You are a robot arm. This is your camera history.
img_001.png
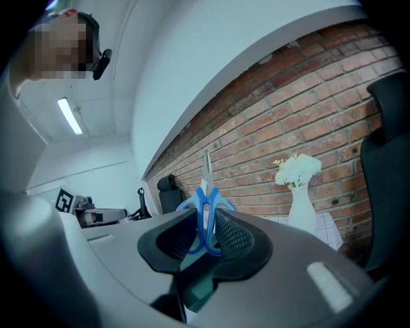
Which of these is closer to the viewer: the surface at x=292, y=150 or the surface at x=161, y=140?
The surface at x=292, y=150.

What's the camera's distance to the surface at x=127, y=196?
235.0 cm.

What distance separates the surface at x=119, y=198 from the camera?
217.5 cm.

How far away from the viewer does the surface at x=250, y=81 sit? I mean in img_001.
33.5 cm.

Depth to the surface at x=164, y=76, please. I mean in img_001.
57.4 cm.

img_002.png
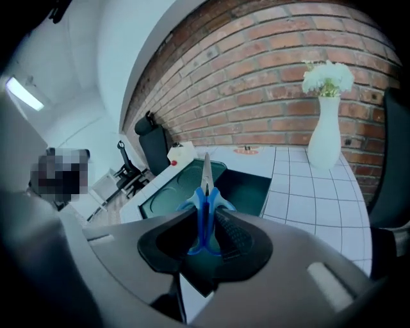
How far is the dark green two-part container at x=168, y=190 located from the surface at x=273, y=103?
45.6 cm.

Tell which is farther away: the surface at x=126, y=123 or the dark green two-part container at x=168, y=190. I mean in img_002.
The surface at x=126, y=123.

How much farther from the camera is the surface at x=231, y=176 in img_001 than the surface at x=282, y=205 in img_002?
34.7 cm.

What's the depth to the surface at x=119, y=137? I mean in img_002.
215.6 cm.

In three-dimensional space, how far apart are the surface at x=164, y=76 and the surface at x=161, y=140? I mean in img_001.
52.3 cm.

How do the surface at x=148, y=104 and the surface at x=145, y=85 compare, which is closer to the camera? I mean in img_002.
The surface at x=145, y=85.

